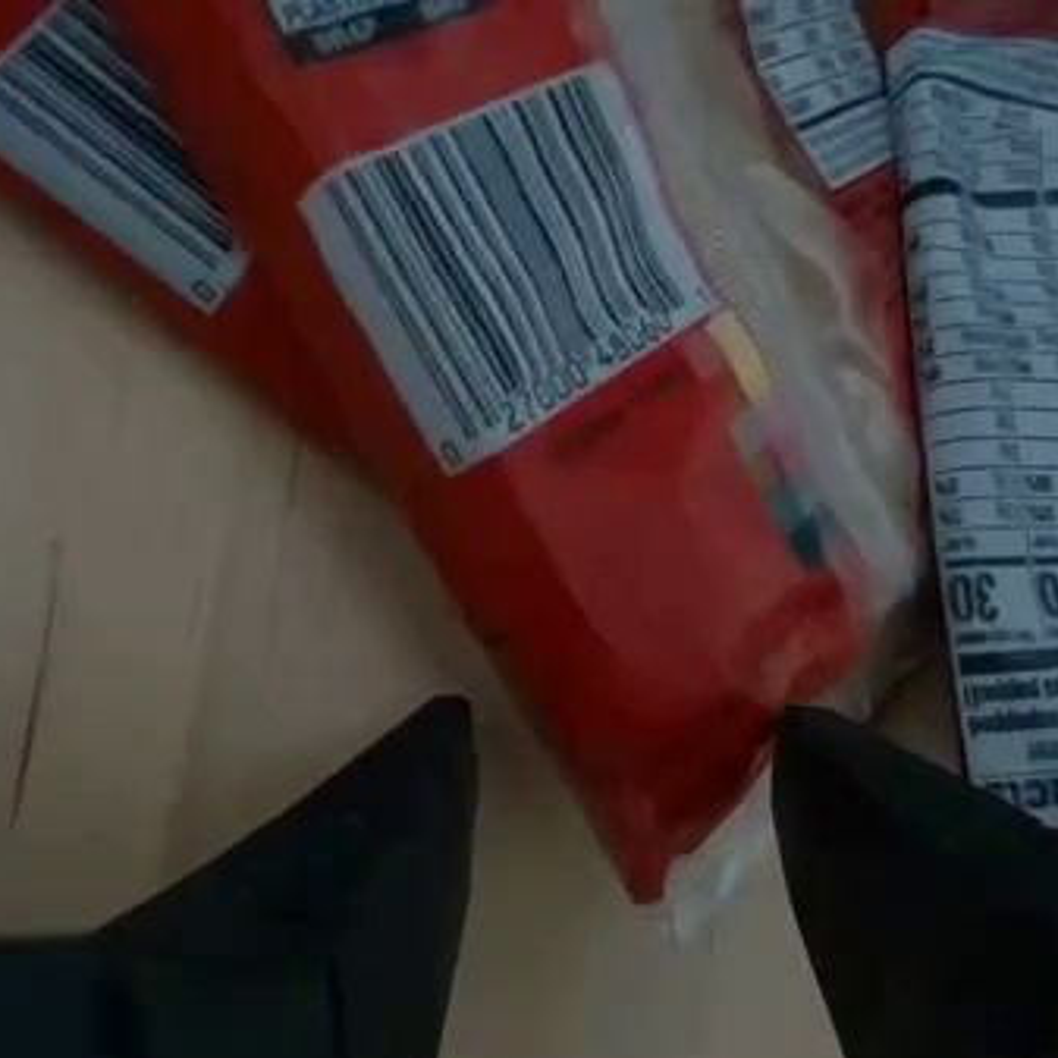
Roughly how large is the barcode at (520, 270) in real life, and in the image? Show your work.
Physical size ≈ 2.6 cm
Edges: (447, 123), (581, 392)
Apparent size = √((581 − 447)² + (392 − 123)²) = 301 px
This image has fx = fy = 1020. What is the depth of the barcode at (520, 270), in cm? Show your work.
Depth = focal length × physical size ÷ apparent size = 1020 × 2.6 ÷ 301 = 8.8 cm
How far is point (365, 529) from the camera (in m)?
0.102
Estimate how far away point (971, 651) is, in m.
0.110
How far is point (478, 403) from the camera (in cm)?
8.7
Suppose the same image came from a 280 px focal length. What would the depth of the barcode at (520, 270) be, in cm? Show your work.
Depth = focal length × physical size ÷ apparent size = 280 × 2.6 ÷ 301 = 2.4 cm
